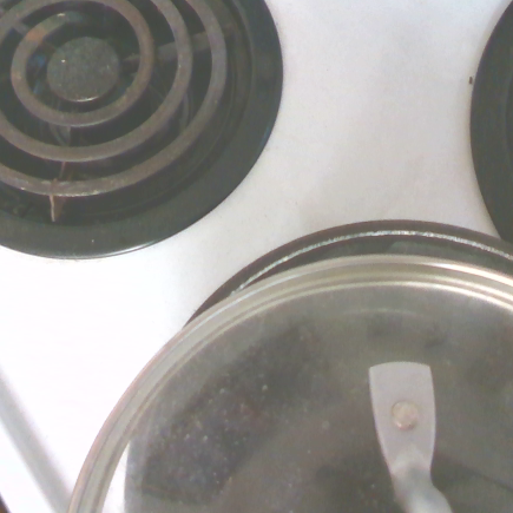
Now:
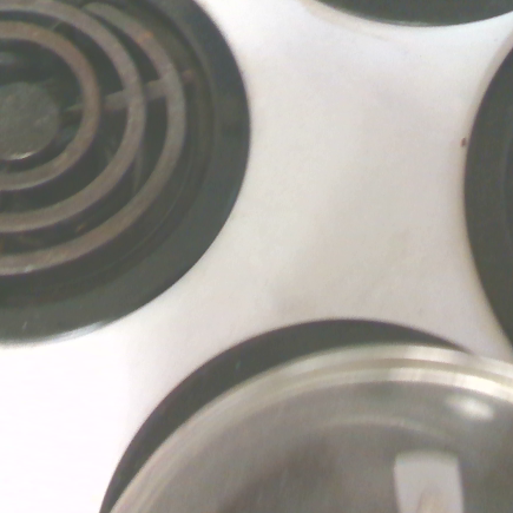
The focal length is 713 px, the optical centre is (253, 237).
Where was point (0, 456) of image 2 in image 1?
[76, 345]
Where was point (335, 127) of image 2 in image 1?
[357, 71]
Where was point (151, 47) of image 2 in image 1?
[196, 4]
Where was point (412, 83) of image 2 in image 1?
[426, 30]
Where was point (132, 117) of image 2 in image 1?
[181, 64]
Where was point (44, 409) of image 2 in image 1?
[110, 308]
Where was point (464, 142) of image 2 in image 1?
[471, 80]
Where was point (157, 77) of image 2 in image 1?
[202, 29]
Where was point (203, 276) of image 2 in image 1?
[242, 199]
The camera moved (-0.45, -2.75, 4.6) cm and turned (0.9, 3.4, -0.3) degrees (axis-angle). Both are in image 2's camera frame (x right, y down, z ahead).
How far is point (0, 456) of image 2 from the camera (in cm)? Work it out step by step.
Same point in image 1: (76, 345)
Lens distortion: small
Without the rotation = (76, 345) rotated by (-0.9, -3.4, 0.3) degrees = (29, 357)
Parallax in y = 357 - 456 = -99 px
Pixels from centre = 357 - 237 = 120 px
Depth = (focal length * move down - pixels from centre * move ahead) / parallax = (713 * (-2.75) - 120 * 4.6) / (-99) = (-1960.75 - 552) / (-99) = -2512.75 / (-99) = 25.4 cm
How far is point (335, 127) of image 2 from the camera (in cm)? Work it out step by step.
Same point in image 1: (357, 71)
Lens distortion: small
Without the rotation = (357, 71) rotated by (-0.9, -3.4, 0.3) degrees = (315, 84)
Parallax in y = 84 - 127 = -43 px
Pixels from centre = 84 - 237 = -153 px
Depth = (focal length * move down - pixels from centre * move ahead) / parallax = (713 * (-2.75) - (-153) * 4.6) / (-43) = (-1960.75 - (-703.8)) / (-43) = -1256.95 / (-43) = 29.2 cm
